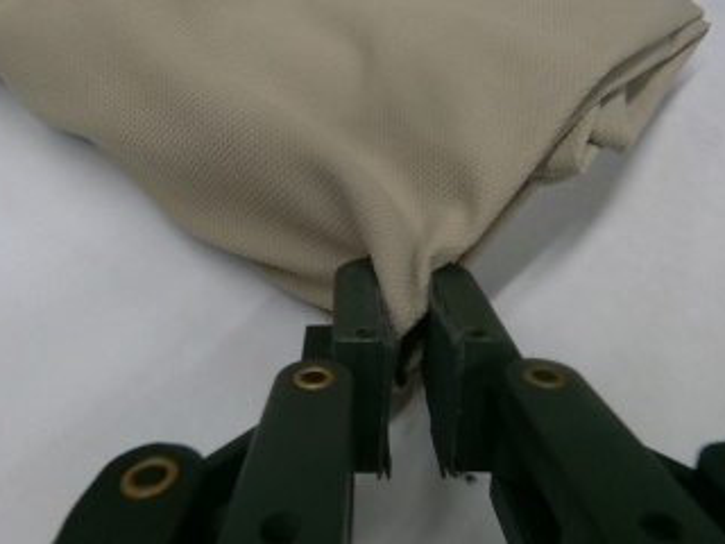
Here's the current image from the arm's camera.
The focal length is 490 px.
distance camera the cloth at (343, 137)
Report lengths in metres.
0.095
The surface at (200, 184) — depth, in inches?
3.8
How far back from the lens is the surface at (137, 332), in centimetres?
11.4
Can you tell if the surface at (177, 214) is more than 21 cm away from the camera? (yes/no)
No.
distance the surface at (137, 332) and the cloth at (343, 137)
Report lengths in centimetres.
6.7
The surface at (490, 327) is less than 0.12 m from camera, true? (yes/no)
Yes.
